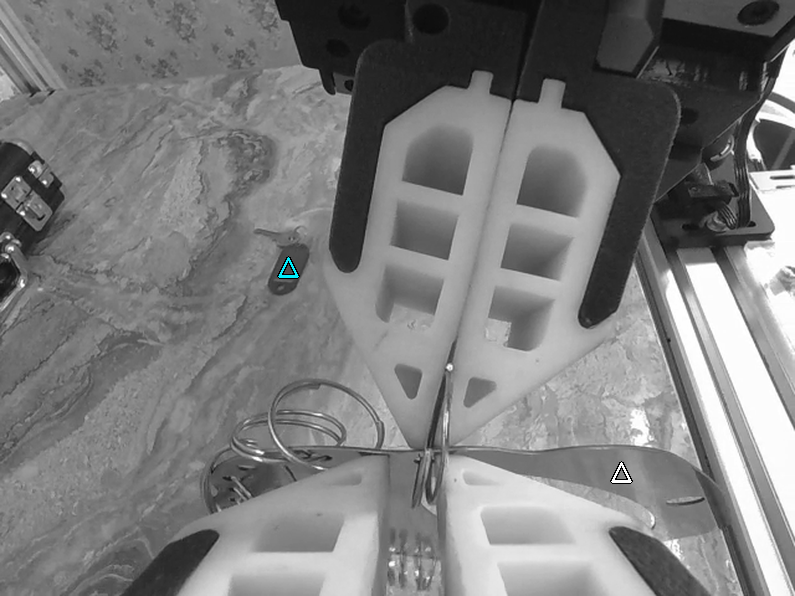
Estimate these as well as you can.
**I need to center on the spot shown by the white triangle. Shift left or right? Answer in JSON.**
{"value": "right"}

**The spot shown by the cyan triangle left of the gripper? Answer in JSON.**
{"value": true}

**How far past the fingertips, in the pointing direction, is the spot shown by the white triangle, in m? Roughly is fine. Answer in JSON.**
{"value_m": 0.11}

